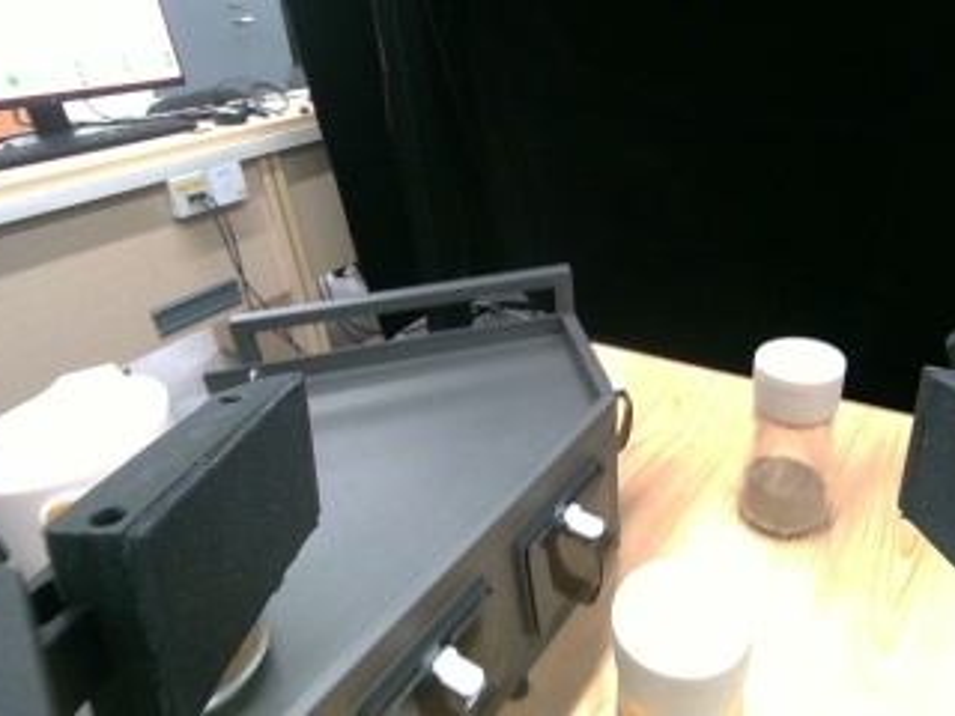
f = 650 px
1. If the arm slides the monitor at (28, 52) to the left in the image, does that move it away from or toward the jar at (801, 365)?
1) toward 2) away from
2
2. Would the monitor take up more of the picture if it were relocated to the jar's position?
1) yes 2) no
1
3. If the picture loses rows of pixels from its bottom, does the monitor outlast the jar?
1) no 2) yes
2
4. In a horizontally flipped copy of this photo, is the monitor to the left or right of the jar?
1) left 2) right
2
